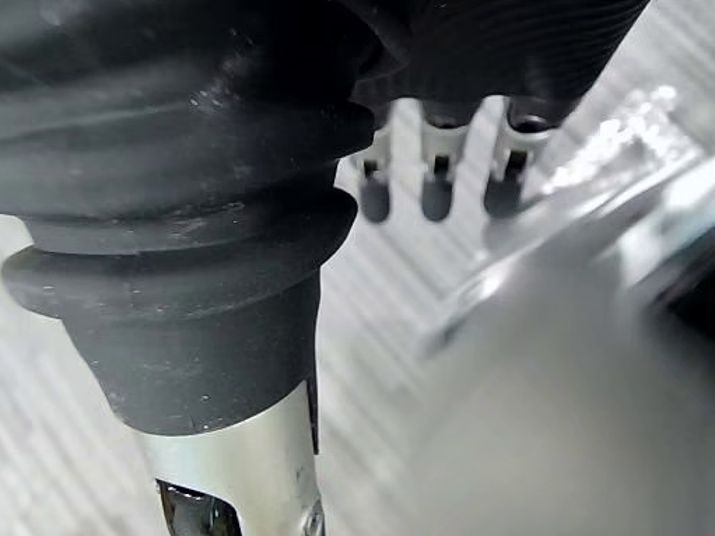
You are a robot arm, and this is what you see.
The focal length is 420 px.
**How much distance lies between the spot at 647,118 and the spot at 531,16, point to point? Give it in cm. Leave out the unit.**
55.5

**How much distance lies between the spot at 24,368 and the spot at 126,295, point to point? Give it in cm. Leave out the unit.**
97.1

**How much distance lies between the spot at 144,344 and the spot at 473,59, point to point? Give it in cm. Leave out the unit.**
8.1

**Need depth of the spot at 24,368 from the camera. Give it in cm. Leave out the unit.**
81.8

**Guess how far the spot at 473,59 is from the lens. Give it in cm. Leave out the unit.**
8.4

**For my depth test, please say which of the spot at 647,118 and the spot at 144,344 is the farther object.**
spot at 647,118

**What depth would a depth sensor at the camera report for the spot at 281,375? Give it in cm. Leave out the unit.**
8.4

**Distance of the spot at 531,16 from the lens? Give it in cm. Leave out the unit.**
7.2

